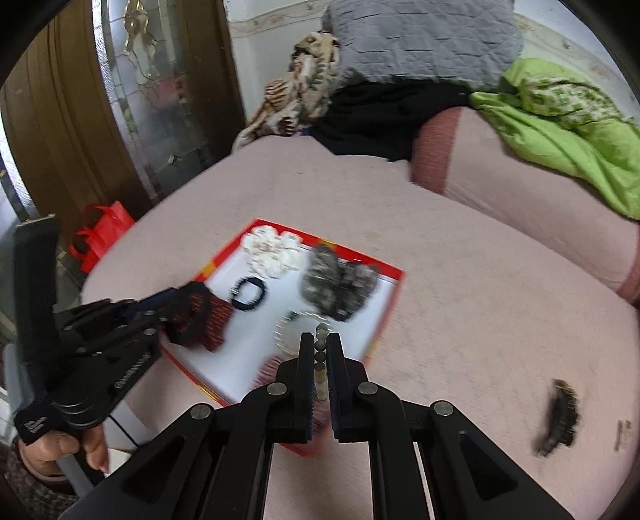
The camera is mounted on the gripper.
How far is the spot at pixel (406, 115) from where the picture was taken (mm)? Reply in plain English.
Measured from the camera, the spot at pixel (406, 115) is 493mm away.
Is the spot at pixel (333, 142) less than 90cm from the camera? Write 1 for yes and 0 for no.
1
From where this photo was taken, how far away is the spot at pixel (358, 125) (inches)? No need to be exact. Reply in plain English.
The camera is separated from the spot at pixel (358, 125) by 22in.
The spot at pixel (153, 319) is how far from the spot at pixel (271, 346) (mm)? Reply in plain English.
From the spot at pixel (271, 346) to the spot at pixel (153, 319) it is 167mm.
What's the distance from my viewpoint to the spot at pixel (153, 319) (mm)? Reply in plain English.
The spot at pixel (153, 319) is at a depth of 139mm.
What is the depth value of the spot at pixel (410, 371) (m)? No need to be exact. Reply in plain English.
Relative to the camera, the spot at pixel (410, 371) sits at a depth of 0.26m.
